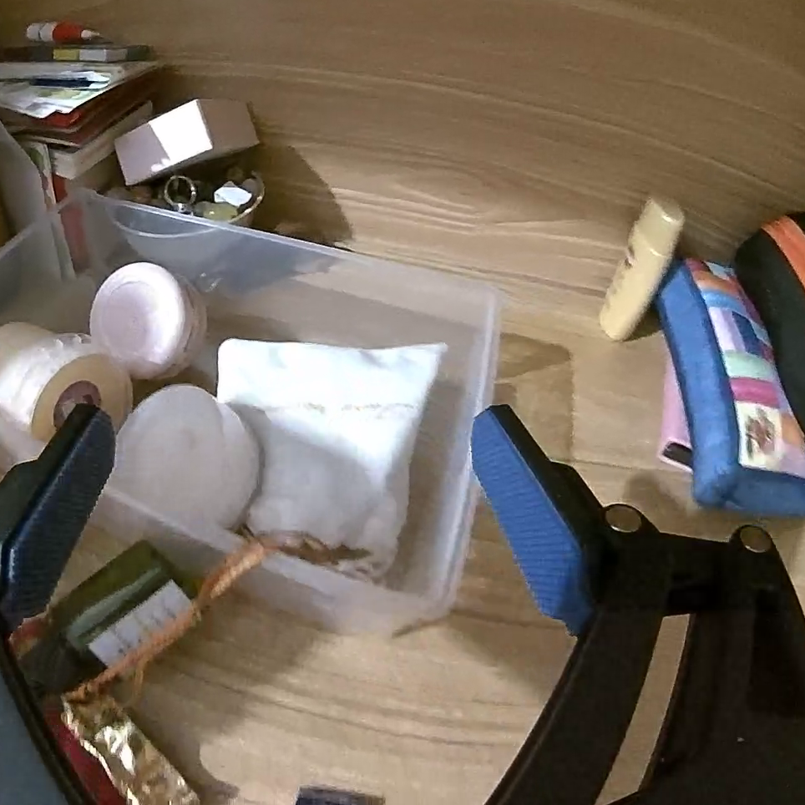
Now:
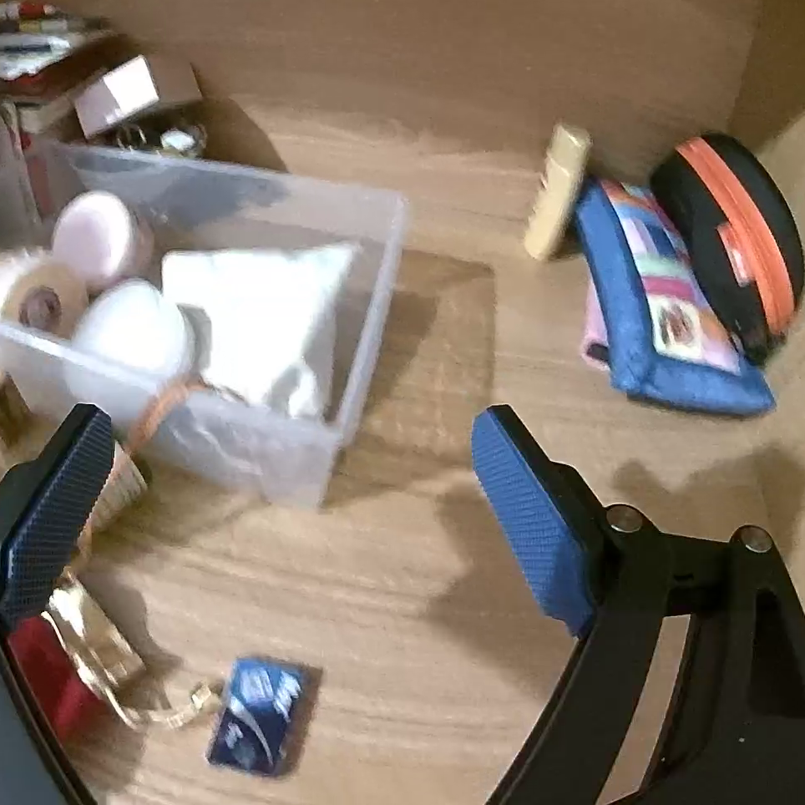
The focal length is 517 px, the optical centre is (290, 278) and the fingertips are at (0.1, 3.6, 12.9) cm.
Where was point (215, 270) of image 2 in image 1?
[282, 367]
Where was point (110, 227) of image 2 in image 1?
[158, 304]
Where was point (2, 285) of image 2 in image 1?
[33, 381]
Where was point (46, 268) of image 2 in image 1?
[83, 360]
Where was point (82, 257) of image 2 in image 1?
[125, 339]
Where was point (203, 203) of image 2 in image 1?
[262, 269]
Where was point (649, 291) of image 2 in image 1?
[736, 395]
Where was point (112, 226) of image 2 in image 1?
[160, 303]
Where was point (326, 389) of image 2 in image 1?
[405, 513]
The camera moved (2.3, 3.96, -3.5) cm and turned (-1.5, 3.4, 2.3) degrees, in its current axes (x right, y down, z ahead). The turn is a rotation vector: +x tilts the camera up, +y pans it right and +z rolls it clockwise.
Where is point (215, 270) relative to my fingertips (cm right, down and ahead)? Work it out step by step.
Match in image 1: (282, 367)
Lens distortion: small
Without the rotation = (282, 367) rotated by (1.5, -3.4, -2.3) degrees = (255, 354)
Parallax in y = 354 − 270 = 84 px
Pixels from centre = 354 − 278 = 76 px
Depth = (focal length × move down − pixels from centre × move ahead) ÷ parallax = (517 × 3.96 − 76 × (-3.5)) ÷ 84 = (2047.32 − (-266)) ÷ 84 = 2313.32 ÷ 84 = 27.5 cm
Right of the camera = (x − centre x) × depth ÷ focal length = (215 − 290) × 27.5 ÷ 517 = -4.0 cm
Down from the camera = (y − centre y) × depth ÷ focal length = (270 − 278) × 27.5 ÷ 517 = -0.4 cm
Offset = (right, down, depth) − fingertips = (-4.0, -0.4, 27.5) − (0.1, 3.6, 12.9) = (-4.1, -4.0, 14.6) cm
Between the fingers? no
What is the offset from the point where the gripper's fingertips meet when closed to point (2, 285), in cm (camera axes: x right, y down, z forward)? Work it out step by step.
Match in image 1: (33, 381)
Lens distortion: too large to triangulate
Depth ≈ 22.3 cm
Right of the camera ≈ -13.9 cm
Down from the camera ≈ 0.3 cm
Offset = (right, down, depth) − fingertips = (-13.9, 0.3, 22.3) − (0.1, 3.6, 12.9) = (-14.0, -3.3, 9.4) cm
Between the fingers? no
